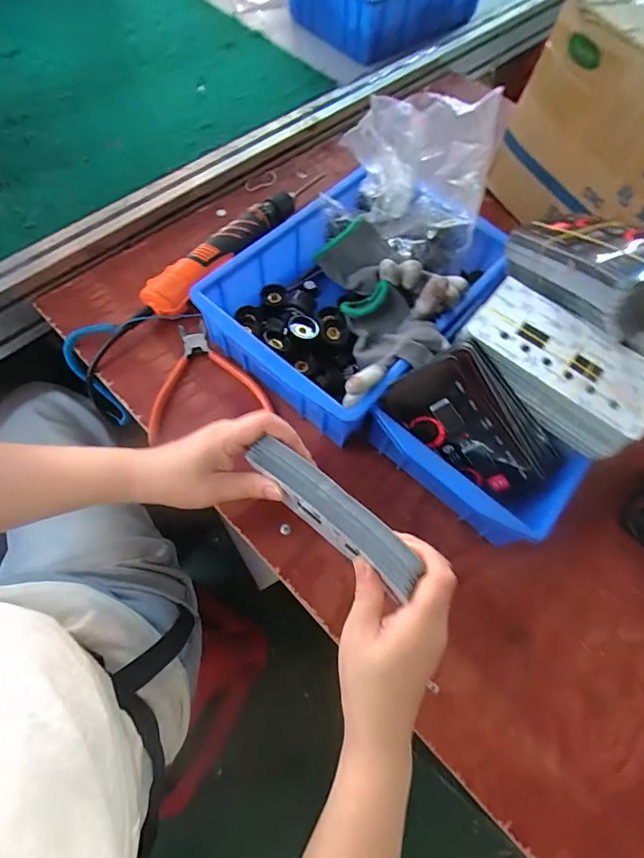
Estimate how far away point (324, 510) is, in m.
0.31
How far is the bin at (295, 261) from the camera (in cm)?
45.9
